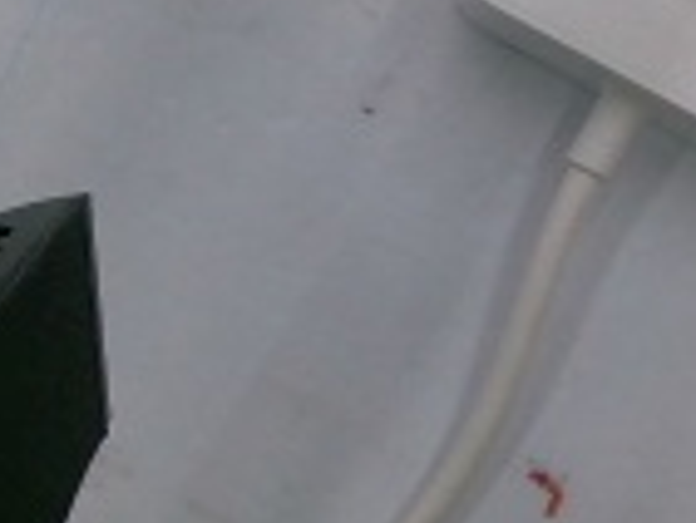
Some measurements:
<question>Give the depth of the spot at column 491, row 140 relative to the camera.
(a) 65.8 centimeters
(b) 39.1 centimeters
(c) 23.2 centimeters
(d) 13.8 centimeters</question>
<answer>(c)</answer>
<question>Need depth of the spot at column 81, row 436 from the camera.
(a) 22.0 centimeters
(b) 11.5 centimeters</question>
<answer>(b)</answer>
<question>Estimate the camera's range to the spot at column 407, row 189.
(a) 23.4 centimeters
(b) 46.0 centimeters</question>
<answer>(a)</answer>
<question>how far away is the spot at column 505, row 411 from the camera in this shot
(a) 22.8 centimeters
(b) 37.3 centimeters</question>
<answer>(a)</answer>
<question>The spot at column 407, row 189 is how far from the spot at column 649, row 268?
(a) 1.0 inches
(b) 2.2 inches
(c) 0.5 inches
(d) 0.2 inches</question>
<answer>(b)</answer>
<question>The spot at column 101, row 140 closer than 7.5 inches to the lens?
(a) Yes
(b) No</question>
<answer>(b)</answer>
